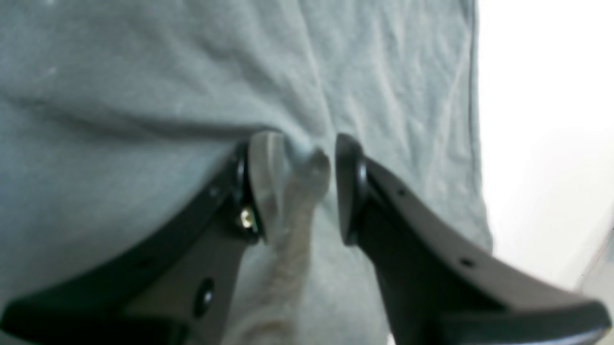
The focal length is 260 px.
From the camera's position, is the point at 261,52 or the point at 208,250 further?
the point at 261,52

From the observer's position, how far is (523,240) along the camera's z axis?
23.9 cm

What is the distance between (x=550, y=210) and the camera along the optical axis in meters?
0.244

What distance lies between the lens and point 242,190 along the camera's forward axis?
91mm

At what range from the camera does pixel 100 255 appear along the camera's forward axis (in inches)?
3.77

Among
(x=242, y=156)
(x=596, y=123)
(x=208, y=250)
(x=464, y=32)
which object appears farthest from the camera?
(x=596, y=123)

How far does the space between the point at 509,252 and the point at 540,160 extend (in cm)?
8.6

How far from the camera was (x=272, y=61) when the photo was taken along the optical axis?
0.333 ft

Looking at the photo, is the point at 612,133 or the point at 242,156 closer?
the point at 242,156

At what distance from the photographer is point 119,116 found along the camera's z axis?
8.5 centimetres

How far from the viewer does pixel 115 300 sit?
0.045 meters

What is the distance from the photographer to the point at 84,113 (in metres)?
0.081

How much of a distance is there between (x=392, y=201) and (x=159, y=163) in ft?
0.272

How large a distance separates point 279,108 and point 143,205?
6.5cm

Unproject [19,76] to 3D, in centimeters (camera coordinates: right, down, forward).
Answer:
(-8.3, -2.8, 7.4)

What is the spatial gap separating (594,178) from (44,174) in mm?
418

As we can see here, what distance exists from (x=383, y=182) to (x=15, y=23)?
118 mm

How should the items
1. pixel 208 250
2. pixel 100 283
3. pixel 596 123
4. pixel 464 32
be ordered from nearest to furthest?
pixel 100 283
pixel 208 250
pixel 464 32
pixel 596 123

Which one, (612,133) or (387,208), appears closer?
(387,208)

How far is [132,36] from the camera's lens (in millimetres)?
81

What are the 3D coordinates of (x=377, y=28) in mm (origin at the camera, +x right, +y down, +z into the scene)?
(32, -67, 121)

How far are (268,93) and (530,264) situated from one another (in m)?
0.311

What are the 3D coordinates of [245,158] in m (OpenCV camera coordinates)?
(-0.023, -0.005, 0.096)
